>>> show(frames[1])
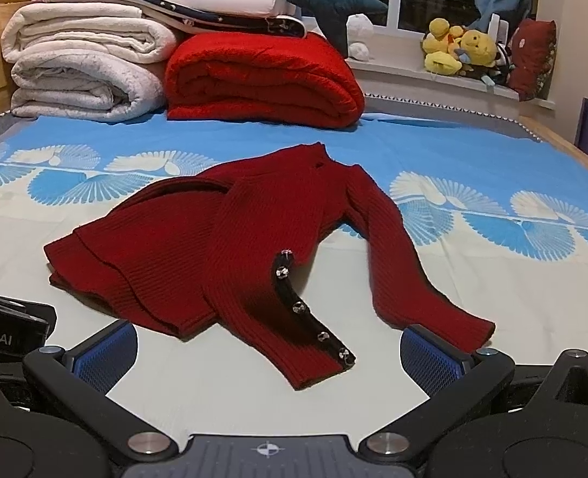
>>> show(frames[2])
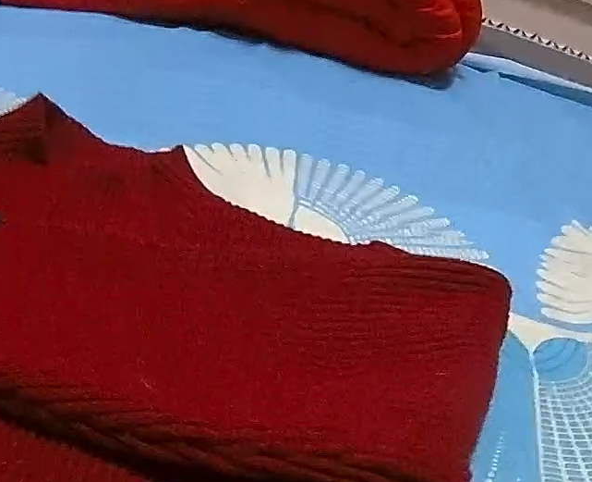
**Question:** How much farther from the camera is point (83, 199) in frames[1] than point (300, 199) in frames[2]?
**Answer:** 0.177 metres

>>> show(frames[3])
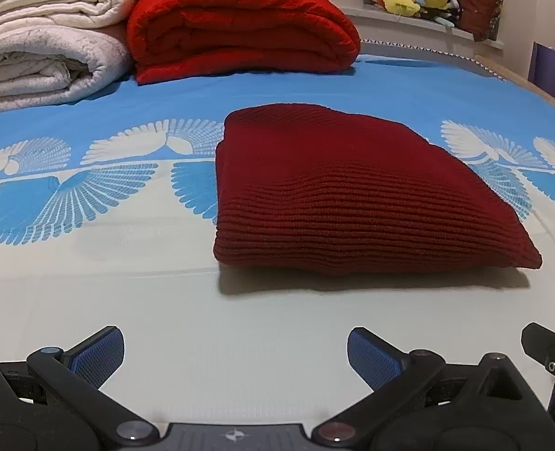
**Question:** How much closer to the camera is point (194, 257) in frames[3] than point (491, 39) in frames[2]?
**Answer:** 0.770 metres

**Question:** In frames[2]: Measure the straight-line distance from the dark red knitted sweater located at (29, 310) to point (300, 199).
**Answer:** 0.253 metres

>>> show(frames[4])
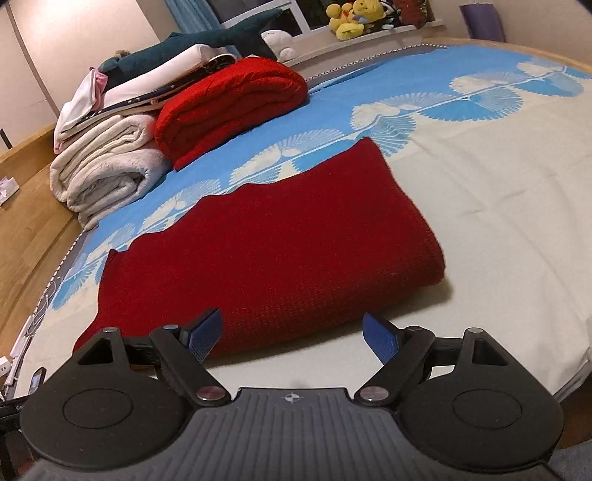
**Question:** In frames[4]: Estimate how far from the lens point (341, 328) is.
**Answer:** 0.240 metres

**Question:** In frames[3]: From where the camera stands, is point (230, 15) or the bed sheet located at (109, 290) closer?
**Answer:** the bed sheet located at (109, 290)

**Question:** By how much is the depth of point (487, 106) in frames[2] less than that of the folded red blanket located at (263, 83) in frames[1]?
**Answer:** 0.266 metres

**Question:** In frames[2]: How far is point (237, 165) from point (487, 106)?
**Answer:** 0.402 metres

